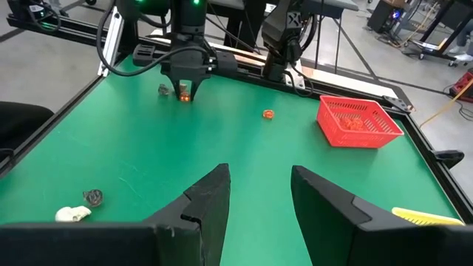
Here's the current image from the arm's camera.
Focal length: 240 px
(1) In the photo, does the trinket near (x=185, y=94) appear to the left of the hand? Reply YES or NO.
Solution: YES.
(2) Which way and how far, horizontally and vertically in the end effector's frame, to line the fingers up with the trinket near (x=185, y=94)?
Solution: Left by 12.4 centimetres and down by 4.3 centimetres.
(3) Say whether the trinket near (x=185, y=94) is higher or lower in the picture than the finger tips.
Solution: Higher.
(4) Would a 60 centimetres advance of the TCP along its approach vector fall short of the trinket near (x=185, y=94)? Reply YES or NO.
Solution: NO.
